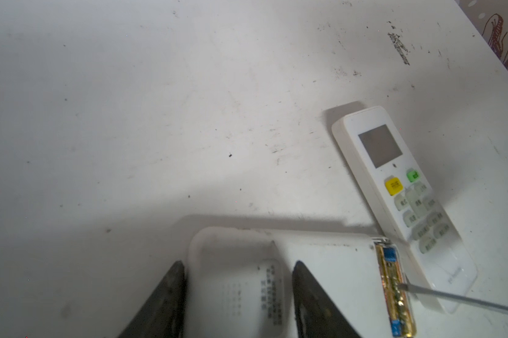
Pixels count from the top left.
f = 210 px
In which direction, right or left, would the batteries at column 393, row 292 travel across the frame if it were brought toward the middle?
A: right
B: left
B
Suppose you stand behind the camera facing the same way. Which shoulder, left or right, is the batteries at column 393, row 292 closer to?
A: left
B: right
B
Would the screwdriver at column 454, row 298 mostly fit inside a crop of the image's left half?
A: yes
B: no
B
